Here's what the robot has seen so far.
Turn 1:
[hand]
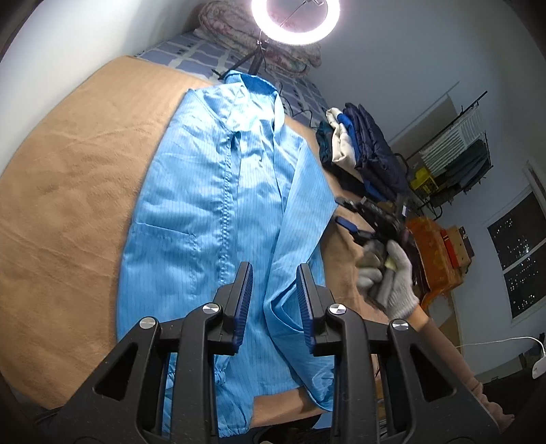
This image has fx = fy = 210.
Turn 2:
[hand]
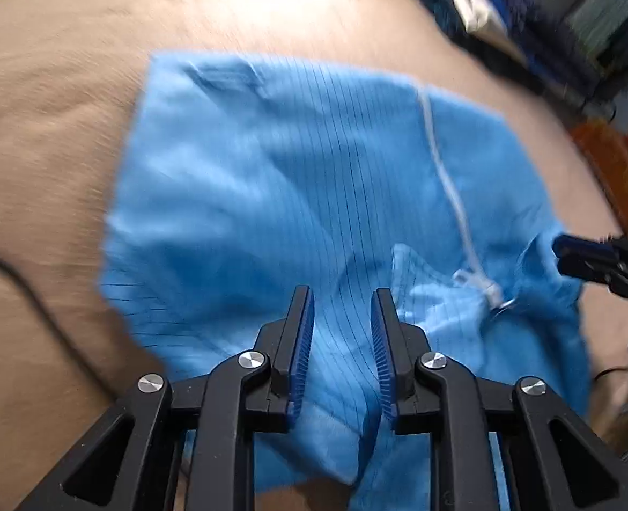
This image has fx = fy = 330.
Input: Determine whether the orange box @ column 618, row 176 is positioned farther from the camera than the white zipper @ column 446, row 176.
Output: yes
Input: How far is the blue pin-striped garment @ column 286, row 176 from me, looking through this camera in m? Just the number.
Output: 0.172
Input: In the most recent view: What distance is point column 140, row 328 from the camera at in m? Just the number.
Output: 0.123
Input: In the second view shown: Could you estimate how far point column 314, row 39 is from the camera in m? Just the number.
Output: 0.296
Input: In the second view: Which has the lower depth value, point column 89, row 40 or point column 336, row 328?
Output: point column 336, row 328
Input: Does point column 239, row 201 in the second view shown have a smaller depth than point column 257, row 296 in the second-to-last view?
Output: yes
